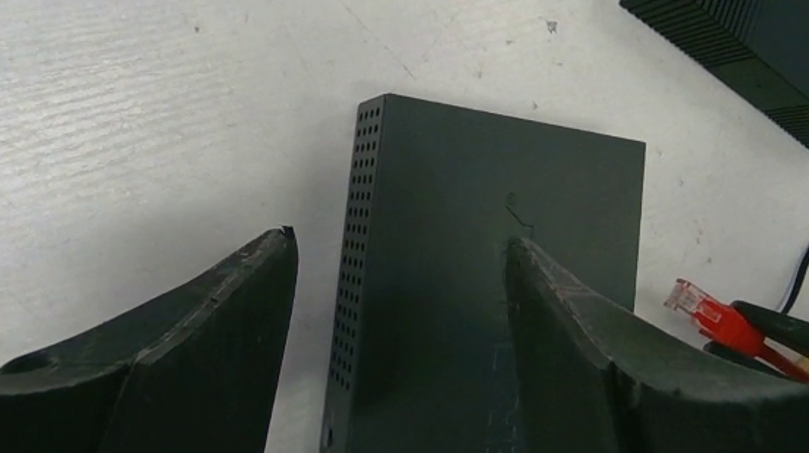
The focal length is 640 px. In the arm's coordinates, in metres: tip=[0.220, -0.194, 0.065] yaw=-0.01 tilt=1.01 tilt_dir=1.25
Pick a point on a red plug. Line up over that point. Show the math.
Red plug: at (714, 317)
Going straight down, the gripper lands at: (332, 238)
Offset right in the image ~ 0.132 m
Offset up in the image ~ -0.029 m
Image right, in the arm's axes = (cos(yaw), sin(yaw)) = (cos(-0.01), sin(-0.01)) = (1.000, -0.010)
Image up, in the arm's axes = (-sin(yaw), cos(yaw)) = (0.010, 1.000)
Move = offset right * image right + offset up * image up = 0.132 * (1.000, -0.010) + (-0.029) * (0.010, 1.000) = (0.132, -0.030) m
New position = tip + move = (0.220, -0.194) + (0.132, -0.030) = (0.352, -0.224) m
Distance to move = sqrt(0.132**2 + (-0.030)**2) = 0.135 m
Lined up already (within 0.02 m)? 0.135 >= 0.02, so no
